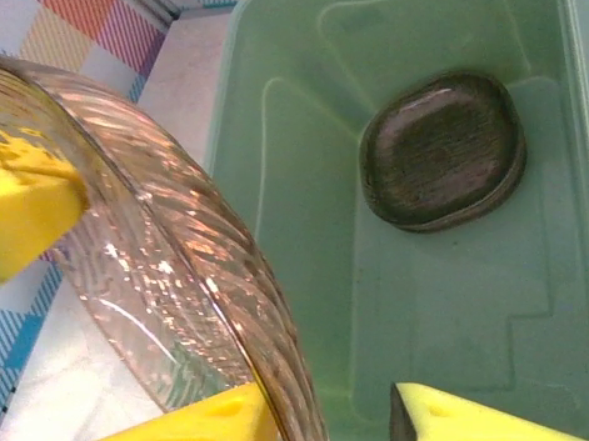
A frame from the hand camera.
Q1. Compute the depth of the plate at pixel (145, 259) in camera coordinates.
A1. The plate at pixel (145, 259) sits about 0.169 m away.

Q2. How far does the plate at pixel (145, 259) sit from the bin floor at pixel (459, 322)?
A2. Estimated: 0.312 m.

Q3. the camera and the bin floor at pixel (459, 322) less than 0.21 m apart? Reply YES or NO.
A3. NO

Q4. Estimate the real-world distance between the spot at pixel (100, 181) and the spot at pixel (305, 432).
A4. They're about 0.111 m apart.

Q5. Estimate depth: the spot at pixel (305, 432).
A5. It's 0.094 m away.

